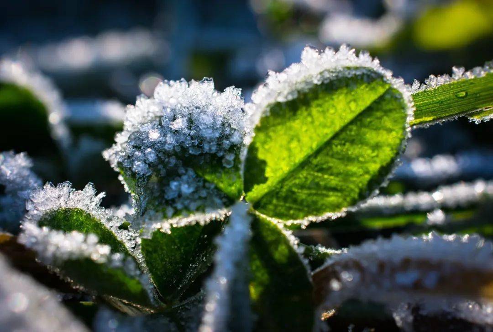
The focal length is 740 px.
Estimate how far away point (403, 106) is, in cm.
6.8
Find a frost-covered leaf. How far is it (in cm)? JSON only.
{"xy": [324, 134], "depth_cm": 6.9}
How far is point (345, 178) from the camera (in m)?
0.07
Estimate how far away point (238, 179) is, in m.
0.07
